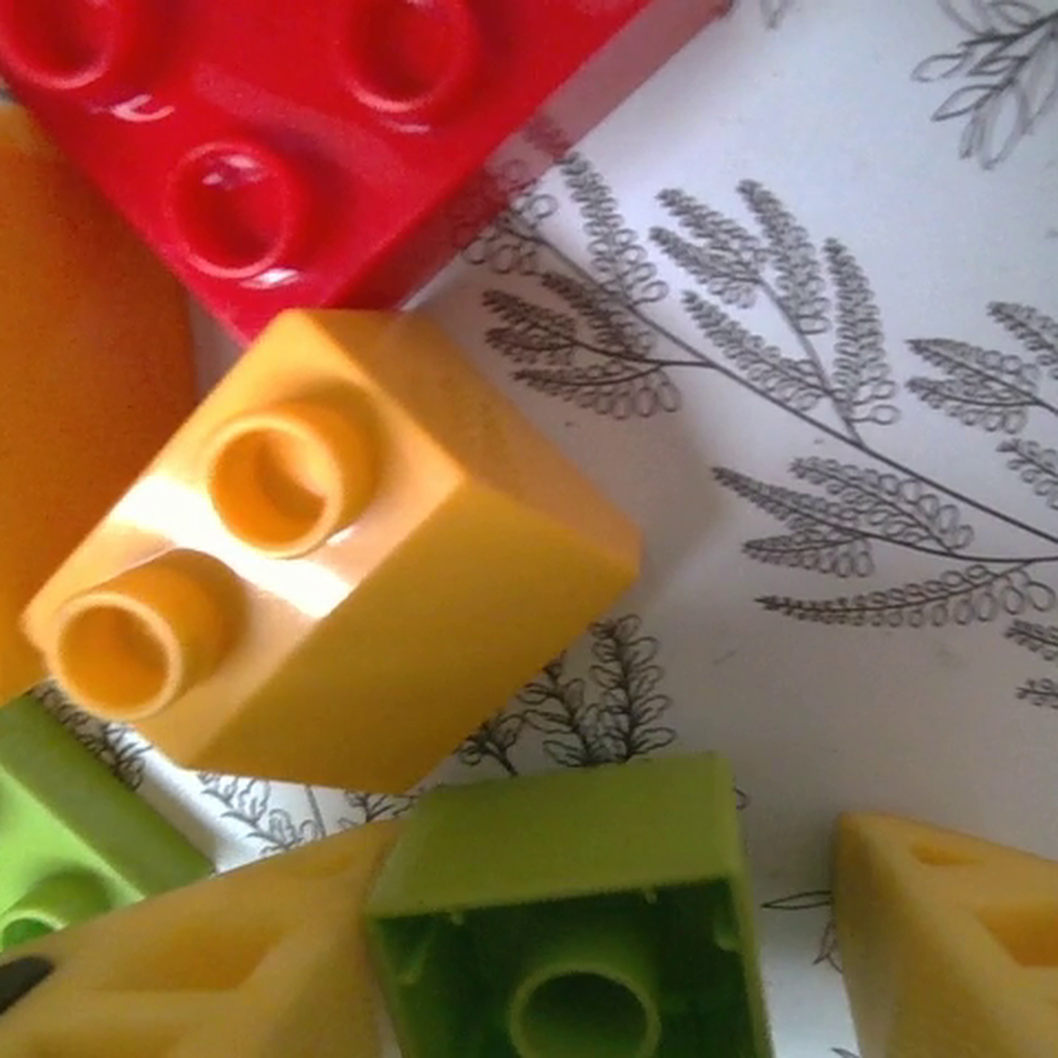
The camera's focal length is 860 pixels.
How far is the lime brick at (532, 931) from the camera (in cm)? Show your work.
Physical size ≈ 3.2 cm
Opposite edges: (371, 954), (751, 902)
Apparent size = √((751 − 371)² + (954 − 902)²) = 384 px
Distance from the camera = focal length × physical size / apparent size = 860 × 3.2 / 384 = 7.2 cm
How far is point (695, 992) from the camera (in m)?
0.081
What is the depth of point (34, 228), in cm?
6.4
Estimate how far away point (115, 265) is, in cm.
7.3
